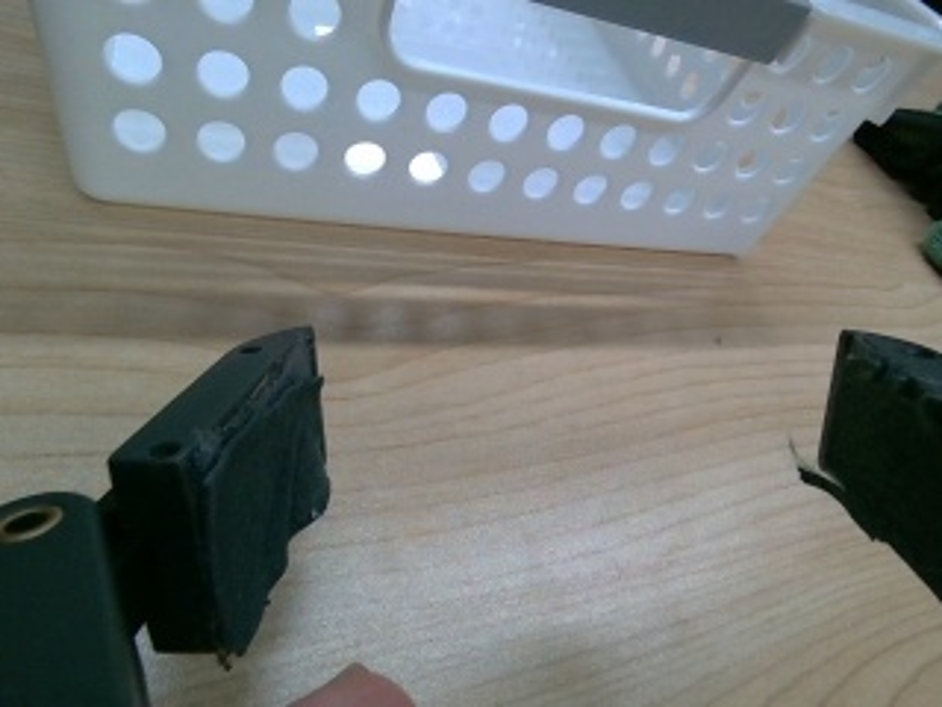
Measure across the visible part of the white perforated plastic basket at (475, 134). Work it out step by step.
Actual size ≈ 19.2 cm
Edges: (63, 128), (855, 128)
Size in pixels = 855 − 63 = 792 px
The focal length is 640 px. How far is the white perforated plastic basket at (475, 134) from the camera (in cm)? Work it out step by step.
Distance = focal length × actual size / size in pixels = 640 × 19.2 / 792 = 15.5 cm
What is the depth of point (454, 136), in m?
0.150
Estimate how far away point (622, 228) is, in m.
0.186
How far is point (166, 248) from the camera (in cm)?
14.3
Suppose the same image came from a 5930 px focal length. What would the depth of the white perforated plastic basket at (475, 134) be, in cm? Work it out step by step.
Distance = focal length × actual size / size in pixels = 5930 × 19.2 / 792 = 143.8 cm
